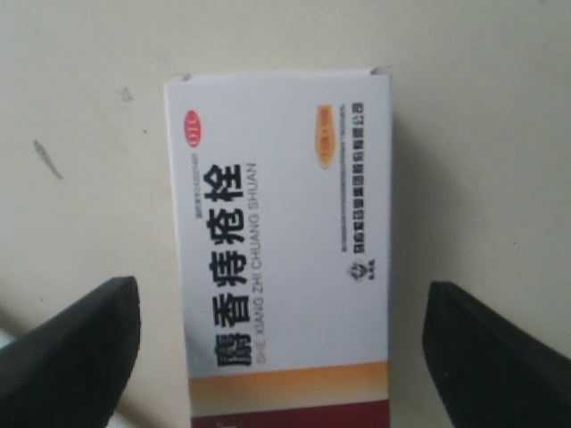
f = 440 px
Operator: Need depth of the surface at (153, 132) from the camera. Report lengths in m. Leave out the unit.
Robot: 0.14
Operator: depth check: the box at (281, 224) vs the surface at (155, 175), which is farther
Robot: surface at (155, 175)
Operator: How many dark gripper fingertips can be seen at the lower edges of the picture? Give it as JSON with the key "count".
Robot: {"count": 2}
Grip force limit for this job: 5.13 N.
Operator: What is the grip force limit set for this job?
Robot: The grip force limit is 5.13 N.
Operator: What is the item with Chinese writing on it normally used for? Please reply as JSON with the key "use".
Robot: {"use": "holding and protecting packaged medicine"}
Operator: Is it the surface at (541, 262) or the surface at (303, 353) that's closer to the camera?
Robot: surface at (303, 353)
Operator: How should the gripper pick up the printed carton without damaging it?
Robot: Grip it gently by its two long sides so the thin cardboard doesn't get crushed.
